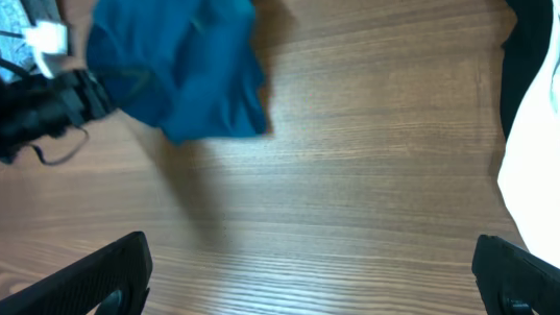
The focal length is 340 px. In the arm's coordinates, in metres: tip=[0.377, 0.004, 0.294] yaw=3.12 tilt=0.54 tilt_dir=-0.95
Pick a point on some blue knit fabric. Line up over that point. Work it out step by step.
Blue knit fabric: pixel (172, 14)
Where the gripper would land: (412, 158)
Gap right in the image ~ -0.278 m
Gap up in the image ~ 0.171 m
Image right, in the arm's axes = (cos(yaw), sin(yaw)) = (cos(3.12), sin(3.12)) = (-1.000, 0.022)
Image up, in the arm's axes = (-sin(yaw), cos(yaw)) = (-0.022, -1.000)
Move = gap right * image right + gap up * image up = -0.278 * (-1.000, 0.022) + 0.171 * (-0.022, -1.000) = (0.274, -0.177) m
Goal = tip + move = (0.377, 0.004) + (0.274, -0.177) = (0.651, -0.173) m
Length of the move = sqrt(0.274**2 + (-0.177)**2) = 0.326 m
Already lined up (within 0.02 m)? 0.326 >= 0.02, so no
